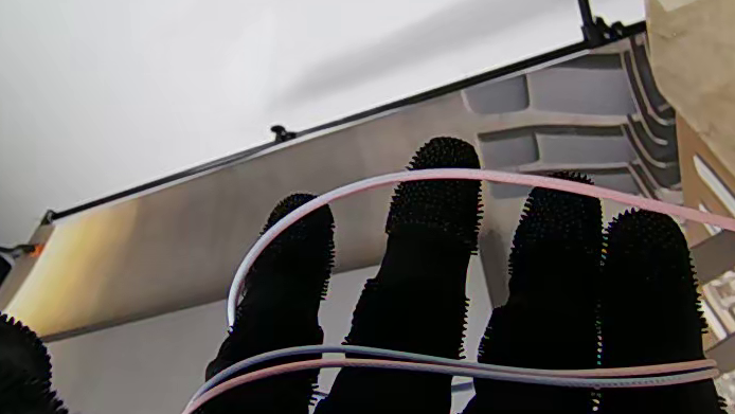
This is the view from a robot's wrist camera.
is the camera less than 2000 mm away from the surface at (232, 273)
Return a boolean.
true

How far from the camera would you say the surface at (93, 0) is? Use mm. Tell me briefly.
The distance from the camera to the surface at (93, 0) is 1582 mm.

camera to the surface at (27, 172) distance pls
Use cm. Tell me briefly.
Relative to the camera, the surface at (27, 172) sits at a depth of 202.3 cm.

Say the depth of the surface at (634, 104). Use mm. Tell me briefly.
The surface at (634, 104) is at a depth of 876 mm.

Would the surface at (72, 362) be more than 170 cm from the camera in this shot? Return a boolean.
false

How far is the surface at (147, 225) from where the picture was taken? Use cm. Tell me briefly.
From the lens, the surface at (147, 225) is about 107.6 cm away.

